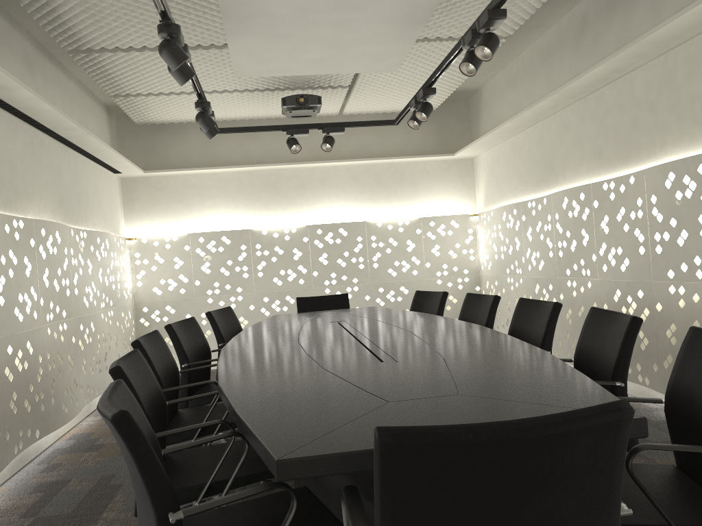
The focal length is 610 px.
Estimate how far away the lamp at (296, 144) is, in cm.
474.0
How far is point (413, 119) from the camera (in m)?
4.094
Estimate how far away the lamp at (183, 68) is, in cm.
283.5
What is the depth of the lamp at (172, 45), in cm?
261.3
